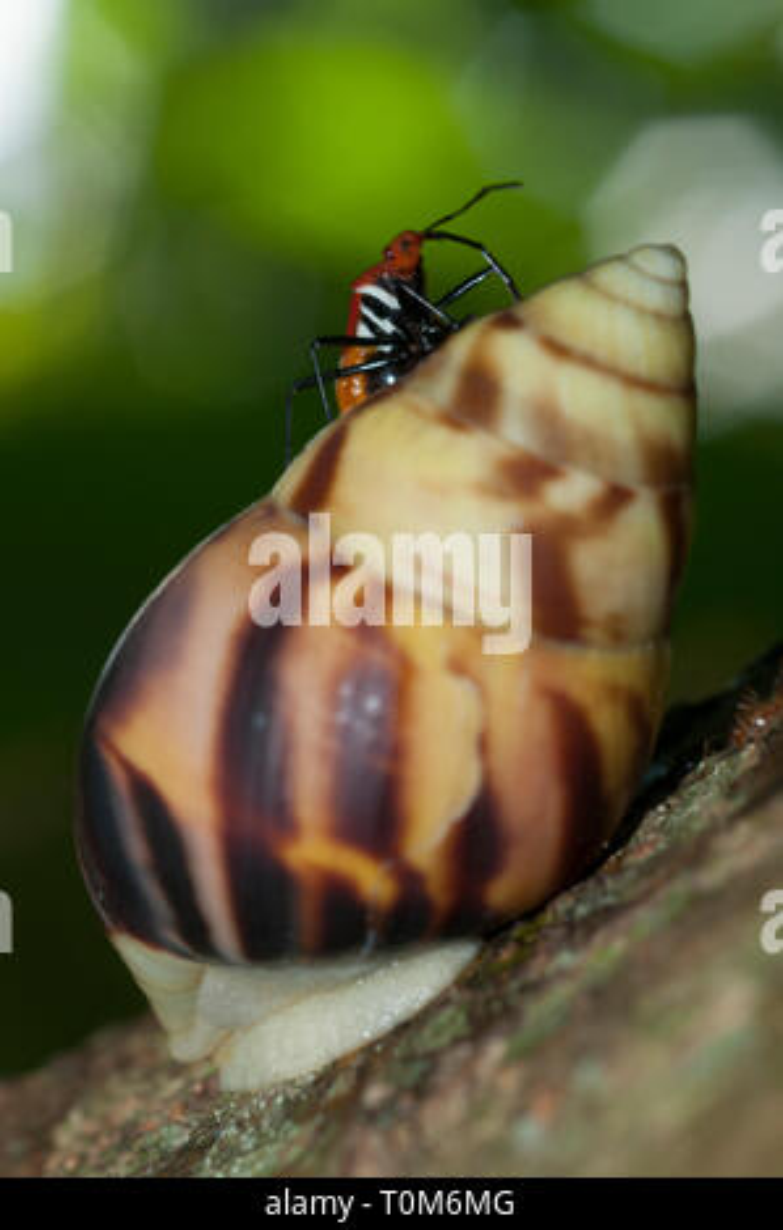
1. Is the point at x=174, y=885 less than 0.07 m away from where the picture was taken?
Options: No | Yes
No
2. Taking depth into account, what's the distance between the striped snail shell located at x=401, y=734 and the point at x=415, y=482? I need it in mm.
15 mm
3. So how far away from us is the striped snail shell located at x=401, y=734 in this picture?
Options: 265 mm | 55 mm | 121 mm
121 mm
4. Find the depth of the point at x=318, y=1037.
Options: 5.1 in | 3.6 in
5.1 in
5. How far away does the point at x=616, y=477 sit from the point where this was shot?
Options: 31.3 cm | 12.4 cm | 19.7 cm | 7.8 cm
12.4 cm
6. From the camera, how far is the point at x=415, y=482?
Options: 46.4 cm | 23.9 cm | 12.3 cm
12.3 cm
